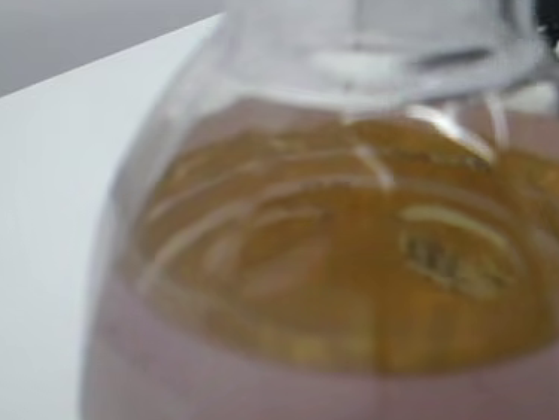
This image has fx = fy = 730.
As far as I can tell, pixel [14, 274] is 31 cm from the camera.
In the depth comparison of pixel [128, 60] and pixel [12, 365], the closer one is pixel [12, 365].
From the lens, pixel [6, 242] is about 33 cm away.
From the viewpoint of this photo, pixel [24, 55] is 57 cm away.
A straight line from pixel [128, 60] to pixel [24, 91] would be 7 cm long.
The Euclidean distance from pixel [6, 242] to pixel [184, 8] measures 38 cm.
The z-distance from the camera to pixel [184, 8] is 66 cm.
